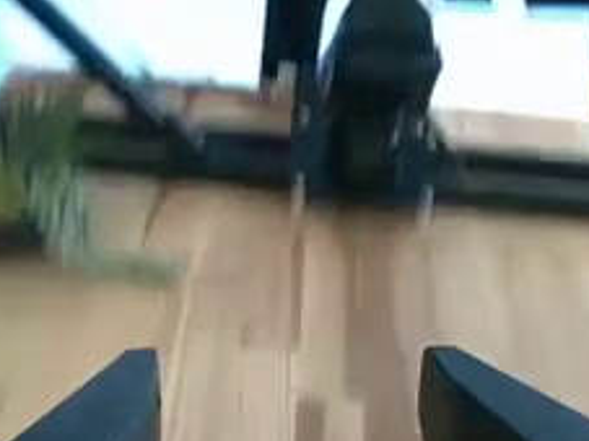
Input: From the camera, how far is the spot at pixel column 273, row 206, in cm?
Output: 71.8
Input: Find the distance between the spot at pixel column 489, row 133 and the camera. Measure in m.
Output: 0.821
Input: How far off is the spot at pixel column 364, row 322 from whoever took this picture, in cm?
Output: 61.9
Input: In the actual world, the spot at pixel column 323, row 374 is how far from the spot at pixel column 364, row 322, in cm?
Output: 6.1
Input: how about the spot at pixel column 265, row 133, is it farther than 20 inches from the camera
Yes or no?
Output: yes
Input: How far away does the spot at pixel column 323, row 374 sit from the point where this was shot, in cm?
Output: 57.6
